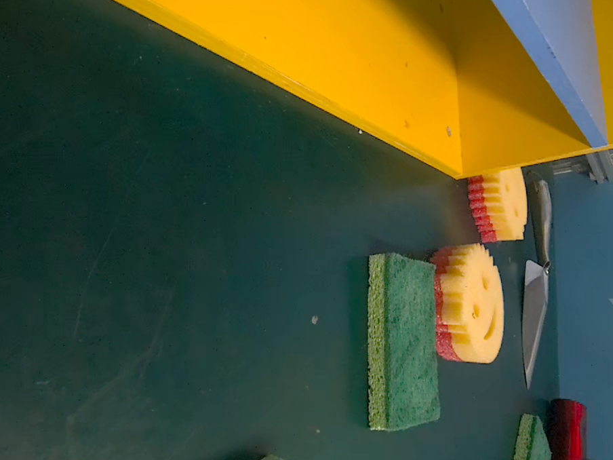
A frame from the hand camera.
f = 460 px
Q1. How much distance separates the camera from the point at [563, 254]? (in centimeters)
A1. 81.9 centimeters

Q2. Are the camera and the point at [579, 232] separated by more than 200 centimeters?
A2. nope

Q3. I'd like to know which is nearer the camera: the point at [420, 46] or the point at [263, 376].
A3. the point at [263, 376]

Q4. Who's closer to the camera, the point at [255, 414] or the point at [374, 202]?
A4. the point at [255, 414]

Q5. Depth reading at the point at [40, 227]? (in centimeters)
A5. 17.9 centimeters

